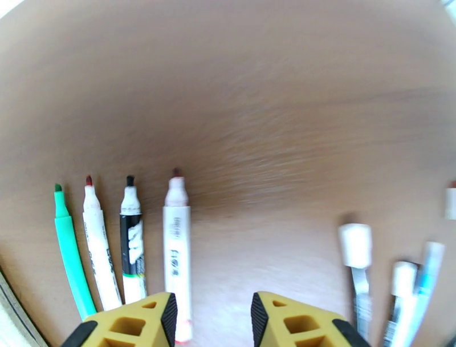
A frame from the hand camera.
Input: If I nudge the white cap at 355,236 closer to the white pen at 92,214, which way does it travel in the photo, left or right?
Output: left
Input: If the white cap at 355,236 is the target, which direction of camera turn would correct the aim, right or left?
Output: right
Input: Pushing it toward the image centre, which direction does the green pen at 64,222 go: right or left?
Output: right
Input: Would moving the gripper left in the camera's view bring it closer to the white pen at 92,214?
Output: yes
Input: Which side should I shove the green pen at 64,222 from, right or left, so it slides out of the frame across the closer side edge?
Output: right
